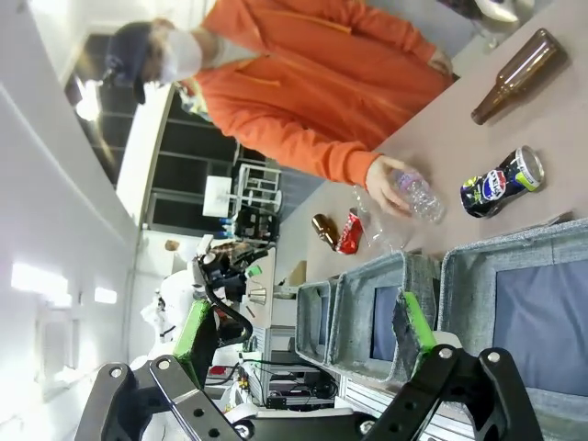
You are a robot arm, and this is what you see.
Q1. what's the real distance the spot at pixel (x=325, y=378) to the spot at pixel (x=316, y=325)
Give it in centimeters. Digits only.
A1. 122

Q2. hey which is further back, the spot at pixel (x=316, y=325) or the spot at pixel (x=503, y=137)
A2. spot at pixel (x=316, y=325)

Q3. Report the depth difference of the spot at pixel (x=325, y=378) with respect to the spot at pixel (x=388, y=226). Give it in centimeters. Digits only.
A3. 130

